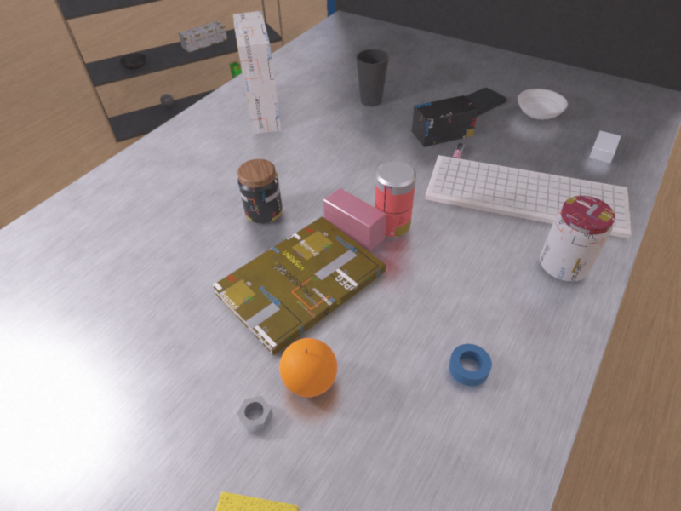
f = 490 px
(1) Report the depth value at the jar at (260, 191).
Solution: The jar at (260, 191) sits about 0.843 m away.
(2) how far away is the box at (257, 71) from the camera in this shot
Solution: 0.997 m or so.
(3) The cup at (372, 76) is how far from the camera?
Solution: About 1.100 m from the camera.
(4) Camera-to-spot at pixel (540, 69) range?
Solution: 1.265 m.
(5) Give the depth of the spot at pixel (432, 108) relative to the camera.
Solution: 1.033 m from the camera.
